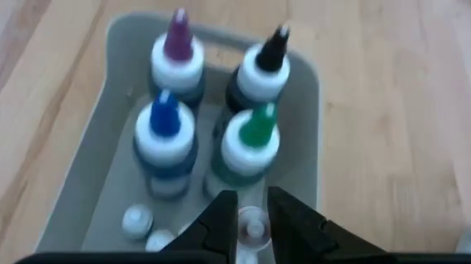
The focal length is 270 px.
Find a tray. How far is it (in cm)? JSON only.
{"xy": [103, 188], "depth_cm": 20.0}
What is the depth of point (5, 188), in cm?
19.2
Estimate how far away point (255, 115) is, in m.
0.116
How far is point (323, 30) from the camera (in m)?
0.314
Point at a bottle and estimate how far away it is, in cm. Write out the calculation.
Position in the image: (177, 53)
Opposite edges: (150, 58), (203, 63)
Size in the image = sqrt((203 - 150)^2 + (63 - 58)^2) = 53 px
Real size: about 2.7 cm
Depth = focal length * real size / size in the image = 270 * 2.7 / 53 = 13.8 cm
